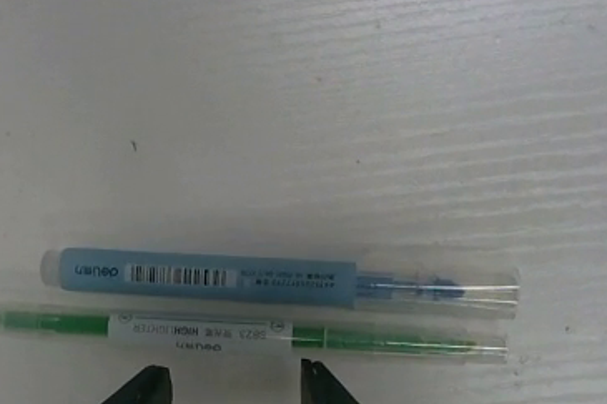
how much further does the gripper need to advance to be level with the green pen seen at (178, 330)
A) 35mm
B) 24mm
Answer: B)
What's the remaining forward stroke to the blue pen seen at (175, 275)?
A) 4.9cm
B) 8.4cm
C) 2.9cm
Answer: C)
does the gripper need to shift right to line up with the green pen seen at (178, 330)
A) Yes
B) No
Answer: B)
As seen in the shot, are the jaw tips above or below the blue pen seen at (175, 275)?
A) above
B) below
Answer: B)
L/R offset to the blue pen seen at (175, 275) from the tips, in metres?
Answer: left: 0.015m
